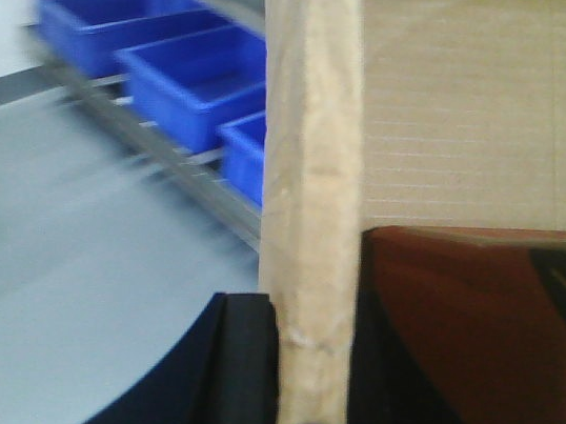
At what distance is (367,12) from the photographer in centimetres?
29.1

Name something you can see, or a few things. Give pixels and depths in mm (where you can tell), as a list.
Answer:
- reddish-brown sheet [467,339]: 129 mm
- box [309,159]: 88 mm
- blurred grey floor [68,265]

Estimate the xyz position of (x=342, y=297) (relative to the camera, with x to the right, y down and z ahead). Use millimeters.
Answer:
(10, 14, 86)

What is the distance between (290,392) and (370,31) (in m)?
0.25

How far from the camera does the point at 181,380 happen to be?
8.1 centimetres

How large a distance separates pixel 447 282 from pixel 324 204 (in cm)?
6.4

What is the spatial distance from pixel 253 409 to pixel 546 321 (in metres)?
0.07

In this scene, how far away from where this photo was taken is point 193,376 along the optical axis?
0.267 ft

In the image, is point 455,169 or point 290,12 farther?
point 455,169

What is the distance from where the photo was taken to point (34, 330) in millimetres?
1180

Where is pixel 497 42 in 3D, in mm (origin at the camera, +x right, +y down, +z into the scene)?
(117, -93, 283)

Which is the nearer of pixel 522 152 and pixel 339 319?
pixel 339 319

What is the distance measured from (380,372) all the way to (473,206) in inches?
8.57

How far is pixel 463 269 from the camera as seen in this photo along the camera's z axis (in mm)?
130

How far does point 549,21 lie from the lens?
0.30 m

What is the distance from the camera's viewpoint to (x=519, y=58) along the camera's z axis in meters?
0.28

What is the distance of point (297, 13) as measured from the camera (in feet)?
0.32

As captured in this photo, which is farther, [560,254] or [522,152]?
[522,152]
